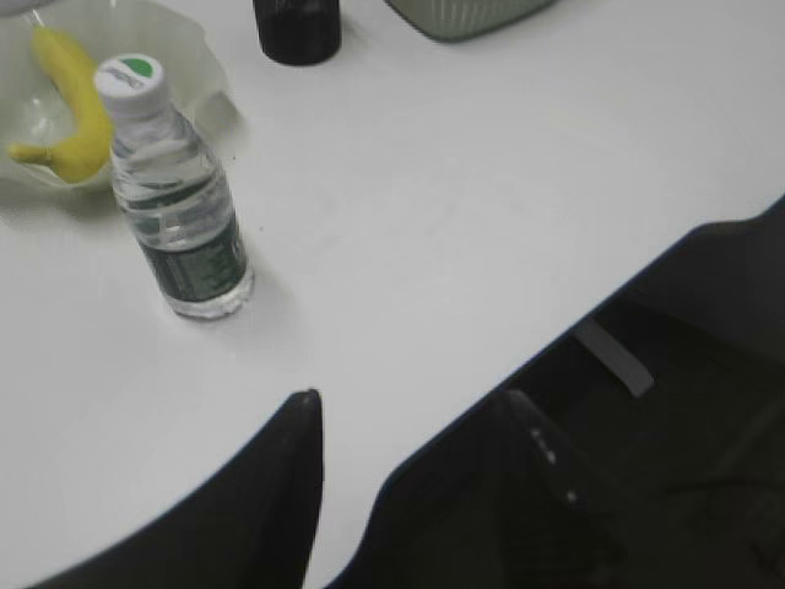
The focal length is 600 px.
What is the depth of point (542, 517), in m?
0.084
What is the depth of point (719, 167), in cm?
49.8
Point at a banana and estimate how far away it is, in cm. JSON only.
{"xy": [75, 158], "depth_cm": 41.0}
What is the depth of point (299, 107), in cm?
51.6
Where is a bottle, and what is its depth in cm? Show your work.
Location: (173, 195)
Edge pixels: (122, 209), (218, 162)
Span in pixels = sqrt((218 - 122)**2 + (209 - 162)**2) = 107 px
Physical span ~ 5.3 cm
Distance from the camera = focal length * physical span / span in pixels = 600 * 5.3 / 107 = 29.7 cm
